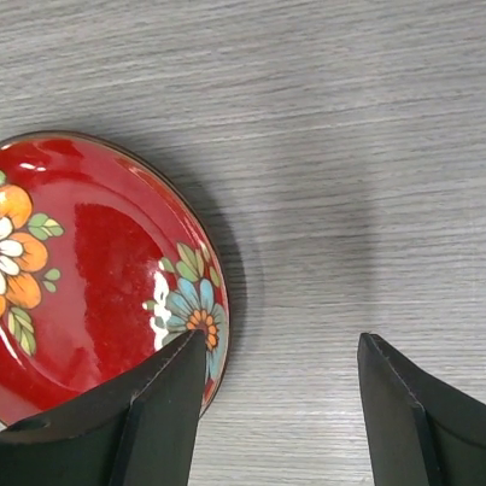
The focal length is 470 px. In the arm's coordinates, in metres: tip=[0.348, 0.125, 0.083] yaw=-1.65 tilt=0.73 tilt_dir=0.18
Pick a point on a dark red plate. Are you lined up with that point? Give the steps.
Dark red plate: at (74, 262)
Spot straight below the gripper: (315, 300)
Offset right in the image ≈ -0.113 m
Offset up in the image ≈ 0.015 m
Image right, in the arm's axes = (cos(yaw), sin(yaw)) = (cos(-1.65), sin(-1.65)) = (-0.079, -0.997)
Image up, in the arm's axes = (-sin(yaw), cos(yaw)) = (0.997, -0.079)
Move = offset right × image right + offset up × image up = -0.113 × (-0.079, -0.997) + 0.015 × (0.997, -0.079) = (0.024, 0.111) m
New position = tip + move = (0.348, 0.125) + (0.024, 0.111) = (0.372, 0.236) m
Length of the move = √(0.024² + 0.111²) = 0.114 m
Lined up (within 0.02 m)? 0.114 ≥ 0.02, so no
